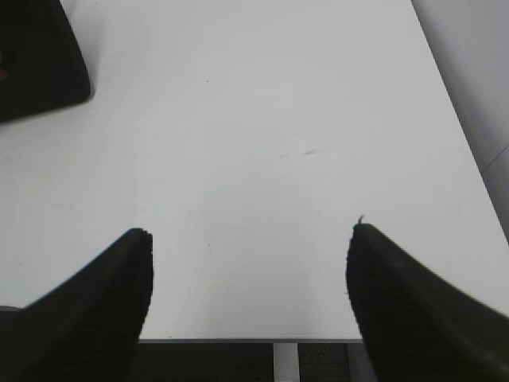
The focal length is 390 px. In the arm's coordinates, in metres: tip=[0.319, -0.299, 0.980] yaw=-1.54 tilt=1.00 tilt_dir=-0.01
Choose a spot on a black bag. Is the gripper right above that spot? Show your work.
Black bag: at (36, 64)
Where the gripper would land: (231, 359)
Error right in the image ≈ -0.183 m
Error up in the image ≈ 0.241 m
Image right, in the arm's axes = (cos(yaw), sin(yaw)) = (cos(-1.54), sin(-1.54)) = (0.031, -1.000)
Image up, in the arm's axes = (-sin(yaw), cos(yaw)) = (1.000, 0.031)
Move = error right × image right + error up × image up = -0.183 × (0.031, -1.000) + 0.241 × (1.000, 0.031) = (0.235, 0.190) m
Target = tip + move = (0.319, -0.299) + (0.235, 0.190) = (0.554, -0.109) m
Distance to move = √(0.235² + 0.190²) = 0.302 m
Lined up (within 0.02 m)? 0.302 ≥ 0.02, so no
